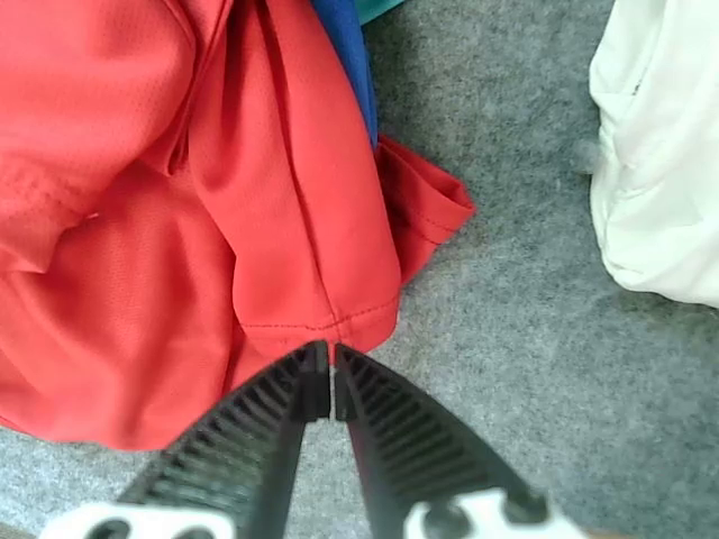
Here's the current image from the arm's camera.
[request] What's the depth to the spot at pixel (240, 29)?
[reply] 146 millimeters.
[request] How much more distant than the spot at pixel (709, 63) is the spot at pixel (169, 331)?
[reply] 36 millimeters.
[request] Measure the spot at pixel (240, 29) to the spot at pixel (709, 63), straight line.
[reply] 141 millimeters.
[request] dist the spot at pixel (169, 331) to the spot at pixel (467, 323)?
[reply] 119 millimeters.
